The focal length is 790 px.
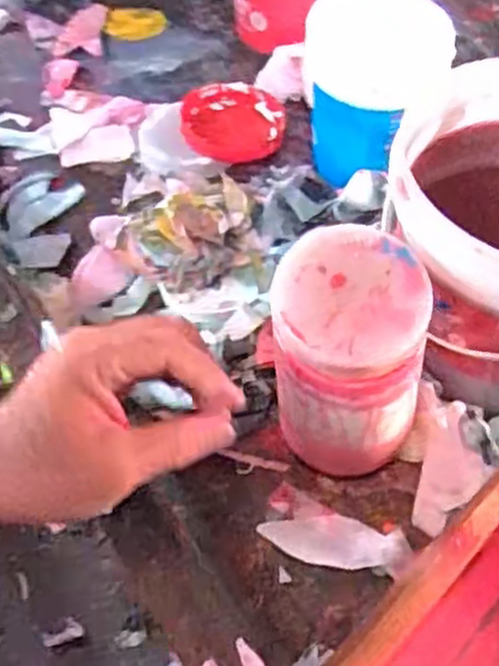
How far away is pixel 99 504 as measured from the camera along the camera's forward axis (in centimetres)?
41.0

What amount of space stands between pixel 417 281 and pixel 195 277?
0.224 metres

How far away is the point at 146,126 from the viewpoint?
2.451 feet

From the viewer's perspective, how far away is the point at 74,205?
28.18 inches

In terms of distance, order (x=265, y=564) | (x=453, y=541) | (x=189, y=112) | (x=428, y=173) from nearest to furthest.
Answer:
(x=453, y=541) → (x=265, y=564) → (x=428, y=173) → (x=189, y=112)

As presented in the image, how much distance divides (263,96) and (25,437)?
459mm

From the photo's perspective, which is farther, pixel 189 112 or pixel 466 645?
pixel 189 112

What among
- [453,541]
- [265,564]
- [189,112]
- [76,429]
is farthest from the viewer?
[189,112]

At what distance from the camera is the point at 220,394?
42.9cm

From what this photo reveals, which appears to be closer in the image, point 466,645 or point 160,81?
point 466,645

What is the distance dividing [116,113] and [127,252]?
0.191 m

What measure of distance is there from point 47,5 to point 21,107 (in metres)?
0.162

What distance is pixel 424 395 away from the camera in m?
0.548

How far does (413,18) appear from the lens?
25.59 inches

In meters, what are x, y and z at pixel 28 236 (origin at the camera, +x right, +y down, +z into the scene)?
(-0.183, -0.083, 0.692)

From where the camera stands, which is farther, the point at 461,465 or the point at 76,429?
the point at 461,465

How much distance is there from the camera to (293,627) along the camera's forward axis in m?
0.512

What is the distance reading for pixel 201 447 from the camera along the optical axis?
42.6 cm

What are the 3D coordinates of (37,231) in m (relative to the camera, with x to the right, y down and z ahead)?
(-0.177, -0.087, 0.695)

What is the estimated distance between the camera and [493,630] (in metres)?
0.460

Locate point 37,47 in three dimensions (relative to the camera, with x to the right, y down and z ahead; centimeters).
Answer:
(-21.4, -29.4, 83.2)

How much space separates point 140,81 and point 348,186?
256mm

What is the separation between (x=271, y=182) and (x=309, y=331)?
28.9 cm
